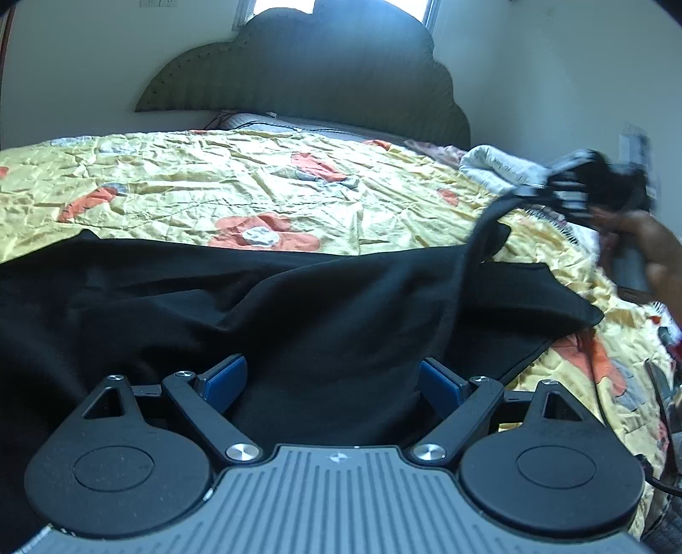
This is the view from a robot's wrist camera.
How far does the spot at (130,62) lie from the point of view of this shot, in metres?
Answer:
Around 0.831 m.
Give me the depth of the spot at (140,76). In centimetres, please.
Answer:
Around 89.6 cm.
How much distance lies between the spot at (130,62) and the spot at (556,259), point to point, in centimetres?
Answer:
Around 153.0 cm.
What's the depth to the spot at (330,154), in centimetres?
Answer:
Around 62.6 cm.
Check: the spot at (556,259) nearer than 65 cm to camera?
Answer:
Yes.
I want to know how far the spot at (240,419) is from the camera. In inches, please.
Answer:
Around 5.0 in.
